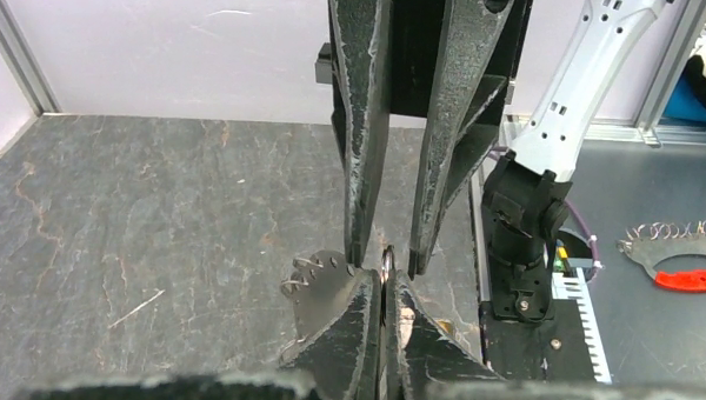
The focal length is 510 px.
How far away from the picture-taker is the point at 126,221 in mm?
695

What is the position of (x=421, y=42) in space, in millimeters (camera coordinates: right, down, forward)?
(25, -56, 181)

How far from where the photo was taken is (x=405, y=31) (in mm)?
179

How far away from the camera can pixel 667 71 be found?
73.8 centimetres

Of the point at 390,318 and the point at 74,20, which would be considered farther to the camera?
the point at 74,20

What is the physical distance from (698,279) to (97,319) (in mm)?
703

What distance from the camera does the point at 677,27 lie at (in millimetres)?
708

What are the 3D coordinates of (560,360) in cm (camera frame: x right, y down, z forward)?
(22.0, 17.0, 51.7)

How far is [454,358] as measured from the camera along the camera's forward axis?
83 millimetres

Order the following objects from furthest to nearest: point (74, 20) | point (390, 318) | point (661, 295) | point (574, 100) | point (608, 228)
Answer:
1. point (74, 20)
2. point (608, 228)
3. point (661, 295)
4. point (574, 100)
5. point (390, 318)

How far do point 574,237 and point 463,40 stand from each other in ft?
1.870

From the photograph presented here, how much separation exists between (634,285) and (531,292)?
13.5 centimetres

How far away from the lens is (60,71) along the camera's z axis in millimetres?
880

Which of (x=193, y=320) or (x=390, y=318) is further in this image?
(x=193, y=320)

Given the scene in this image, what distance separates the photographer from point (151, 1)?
2.567 feet

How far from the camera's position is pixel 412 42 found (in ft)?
0.596

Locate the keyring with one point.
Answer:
[387,267]

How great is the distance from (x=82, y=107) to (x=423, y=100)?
2.912 feet
